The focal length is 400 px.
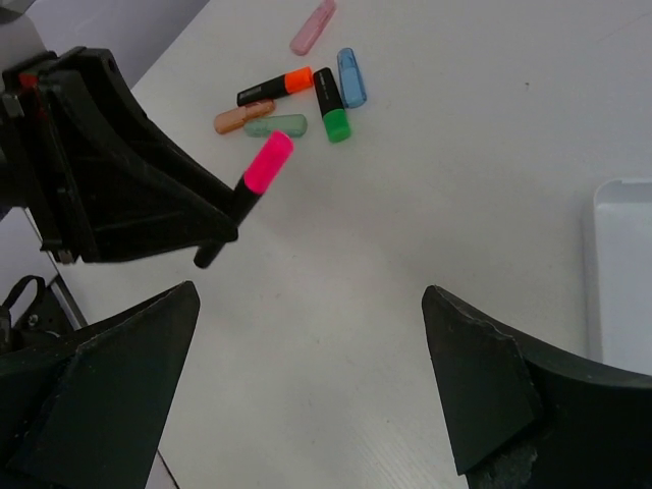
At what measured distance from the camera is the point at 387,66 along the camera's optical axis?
1.517ft

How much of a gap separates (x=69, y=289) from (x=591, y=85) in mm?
657

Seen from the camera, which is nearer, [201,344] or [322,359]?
[322,359]

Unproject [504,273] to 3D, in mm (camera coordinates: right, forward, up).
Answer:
(155, 346, -20)

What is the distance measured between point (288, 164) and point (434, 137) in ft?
0.55

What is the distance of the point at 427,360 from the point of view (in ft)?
1.14

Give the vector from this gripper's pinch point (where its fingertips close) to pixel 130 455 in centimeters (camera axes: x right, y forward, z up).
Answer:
(-4.4, -4.7, -3.7)

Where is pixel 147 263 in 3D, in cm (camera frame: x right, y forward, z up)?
(-22.7, 50.3, -1.6)

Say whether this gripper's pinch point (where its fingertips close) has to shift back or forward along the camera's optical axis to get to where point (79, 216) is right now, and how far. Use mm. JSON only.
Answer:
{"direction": "forward", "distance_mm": 62}

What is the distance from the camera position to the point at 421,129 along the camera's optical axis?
42.1 centimetres

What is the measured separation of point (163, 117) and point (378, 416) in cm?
50.1

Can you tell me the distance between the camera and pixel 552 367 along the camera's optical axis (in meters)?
0.07

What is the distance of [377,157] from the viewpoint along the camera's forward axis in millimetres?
429

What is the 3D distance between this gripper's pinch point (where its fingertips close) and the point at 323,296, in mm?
254

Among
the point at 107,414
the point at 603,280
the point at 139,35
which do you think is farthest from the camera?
the point at 139,35

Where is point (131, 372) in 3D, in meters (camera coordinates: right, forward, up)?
(-0.050, 0.102, -0.031)

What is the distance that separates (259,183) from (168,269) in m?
0.30

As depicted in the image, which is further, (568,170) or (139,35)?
(139,35)

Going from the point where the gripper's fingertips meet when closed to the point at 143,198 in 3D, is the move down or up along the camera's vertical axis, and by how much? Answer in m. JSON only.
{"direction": "up", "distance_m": 0.046}

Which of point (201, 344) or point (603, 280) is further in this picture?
point (201, 344)

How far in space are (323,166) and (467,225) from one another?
17.2cm

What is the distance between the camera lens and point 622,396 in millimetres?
51

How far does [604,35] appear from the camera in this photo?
382 millimetres

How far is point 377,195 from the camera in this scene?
0.41 m

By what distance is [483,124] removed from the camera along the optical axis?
0.40 metres

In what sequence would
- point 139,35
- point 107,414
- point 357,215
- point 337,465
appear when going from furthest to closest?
point 139,35 → point 357,215 → point 337,465 → point 107,414

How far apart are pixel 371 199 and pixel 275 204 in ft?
0.37
